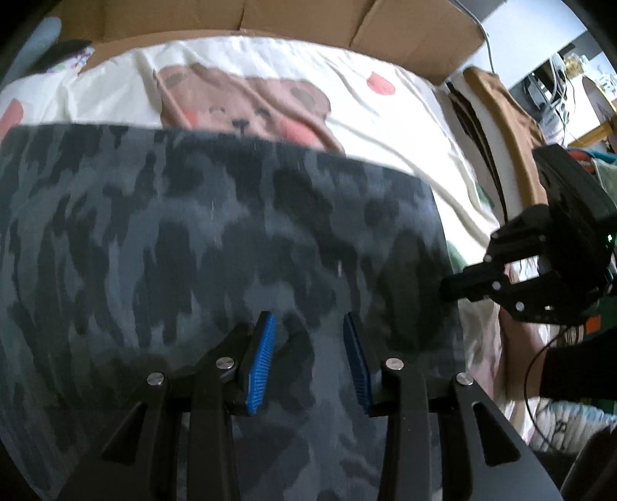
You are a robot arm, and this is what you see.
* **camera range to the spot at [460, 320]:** 183 millimetres
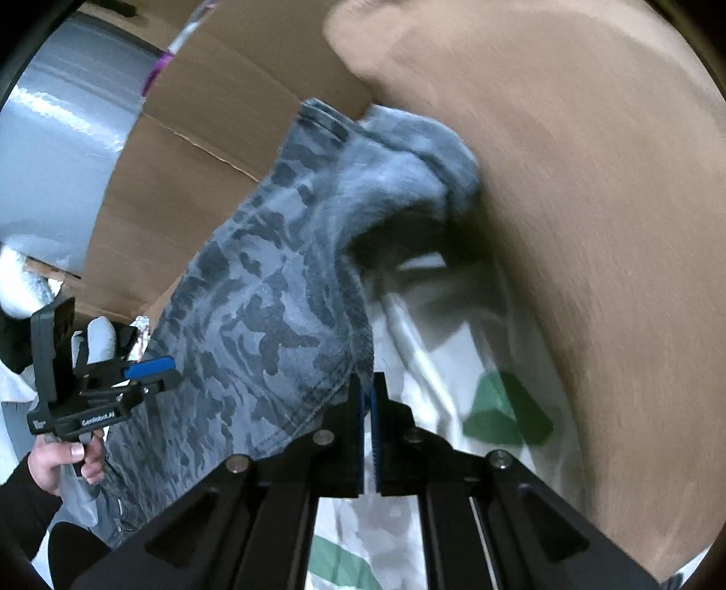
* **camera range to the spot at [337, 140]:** 215 millimetres
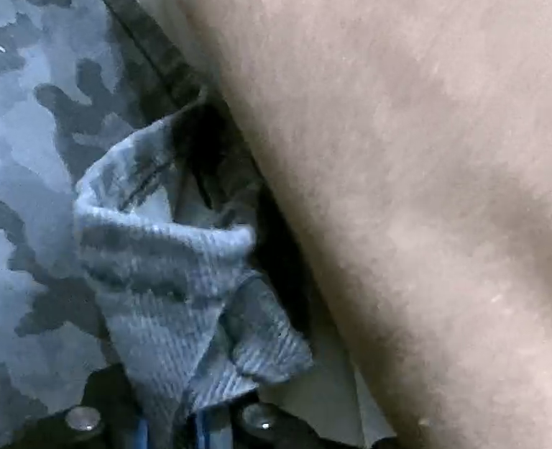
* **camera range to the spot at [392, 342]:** 72 millimetres
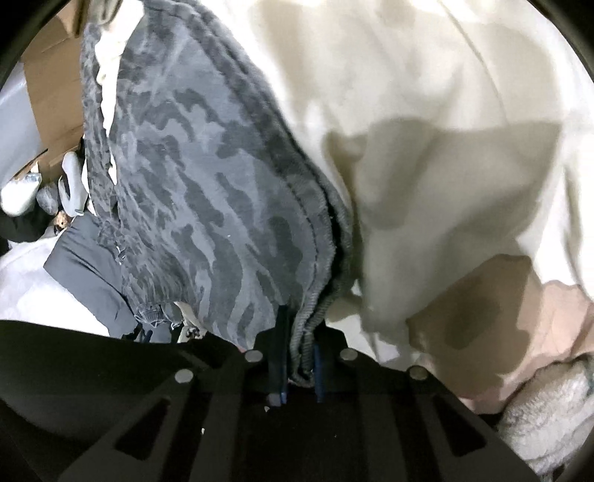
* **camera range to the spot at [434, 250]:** 79 millimetres
